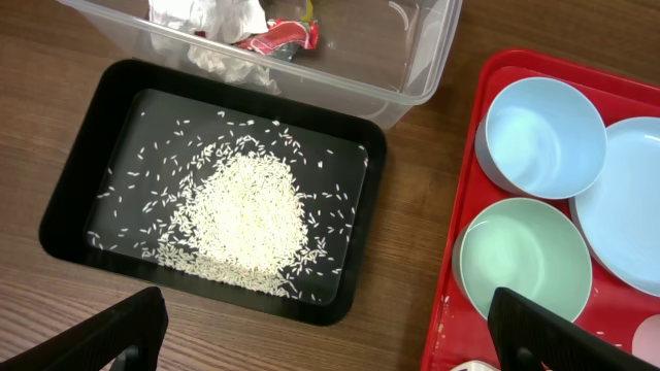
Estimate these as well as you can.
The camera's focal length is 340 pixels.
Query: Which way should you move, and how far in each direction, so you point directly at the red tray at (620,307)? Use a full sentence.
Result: The sideways and vertical offset from the gripper's axis to the red tray is 29.4 centimetres right and 18.6 centimetres down.
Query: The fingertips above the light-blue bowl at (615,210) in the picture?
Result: No.
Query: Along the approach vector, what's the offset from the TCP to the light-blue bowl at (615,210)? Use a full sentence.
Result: Looking down the gripper's axis, the fingertips are behind the light-blue bowl at (615,210) by 23.5 centimetres.
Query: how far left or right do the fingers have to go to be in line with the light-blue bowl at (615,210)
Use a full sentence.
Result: The left/right displacement of the light-blue bowl at (615,210) relative to the tool tip is 30.2 centimetres right.
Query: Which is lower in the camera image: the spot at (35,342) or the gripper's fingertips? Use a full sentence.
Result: In the camera image, the spot at (35,342) appears lower than the gripper's fingertips.
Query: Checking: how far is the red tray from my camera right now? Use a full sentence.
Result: The picture puts the red tray at a depth of 33.6 centimetres.
